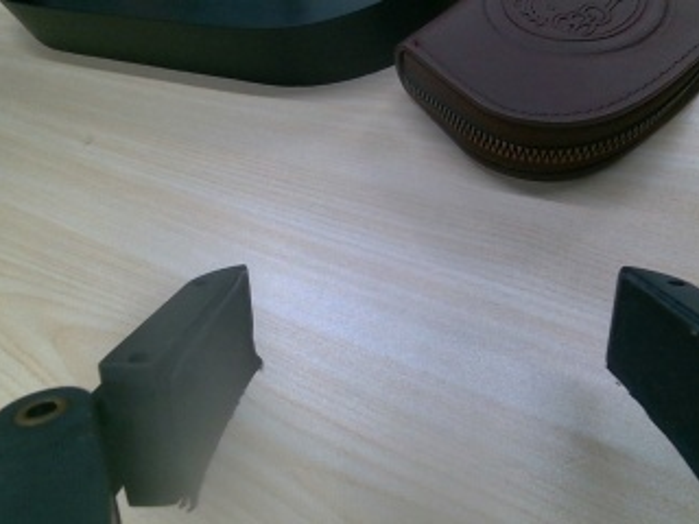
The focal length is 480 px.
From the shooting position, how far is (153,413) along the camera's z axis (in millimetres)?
67

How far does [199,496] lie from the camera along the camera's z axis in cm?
13.6

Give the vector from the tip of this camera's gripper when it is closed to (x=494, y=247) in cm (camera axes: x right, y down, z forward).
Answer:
(2.9, -1.1, 3.8)

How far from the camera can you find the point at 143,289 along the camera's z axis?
7.02 inches

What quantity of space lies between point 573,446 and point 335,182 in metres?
0.117

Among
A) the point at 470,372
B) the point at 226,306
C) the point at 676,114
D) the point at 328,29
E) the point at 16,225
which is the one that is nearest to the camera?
the point at 226,306

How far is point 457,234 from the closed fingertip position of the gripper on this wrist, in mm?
50

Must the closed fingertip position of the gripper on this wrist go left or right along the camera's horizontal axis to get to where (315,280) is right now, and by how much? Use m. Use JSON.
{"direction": "left", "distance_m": 0.029}

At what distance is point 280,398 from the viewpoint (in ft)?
0.472

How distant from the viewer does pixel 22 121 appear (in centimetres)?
25.4

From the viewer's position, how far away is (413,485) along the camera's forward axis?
0.123 metres

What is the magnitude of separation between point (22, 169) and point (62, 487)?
0.747 ft

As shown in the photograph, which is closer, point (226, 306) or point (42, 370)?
point (226, 306)

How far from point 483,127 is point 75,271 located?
16.1 centimetres

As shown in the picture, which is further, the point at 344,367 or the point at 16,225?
the point at 16,225

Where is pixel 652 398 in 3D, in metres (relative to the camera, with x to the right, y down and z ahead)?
(0.053, 0.024, 0.079)

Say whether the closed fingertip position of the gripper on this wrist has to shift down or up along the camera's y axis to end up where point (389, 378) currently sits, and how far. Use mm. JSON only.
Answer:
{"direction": "down", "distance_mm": 28}

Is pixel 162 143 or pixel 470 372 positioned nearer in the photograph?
pixel 470 372

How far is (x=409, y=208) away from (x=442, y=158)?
0.024m

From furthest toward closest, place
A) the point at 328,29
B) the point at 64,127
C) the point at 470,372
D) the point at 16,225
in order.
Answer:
1. the point at 64,127
2. the point at 16,225
3. the point at 328,29
4. the point at 470,372

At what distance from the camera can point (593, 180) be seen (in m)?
0.151

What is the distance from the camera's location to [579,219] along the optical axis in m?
0.146

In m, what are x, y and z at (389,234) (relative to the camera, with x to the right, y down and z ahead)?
(0.014, -0.009, 0.162)

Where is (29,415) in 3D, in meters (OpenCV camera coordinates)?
(-0.041, 0.020, 0.065)

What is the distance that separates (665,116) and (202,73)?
199mm

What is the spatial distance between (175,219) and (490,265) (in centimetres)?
12.2

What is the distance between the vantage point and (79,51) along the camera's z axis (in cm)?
26.9
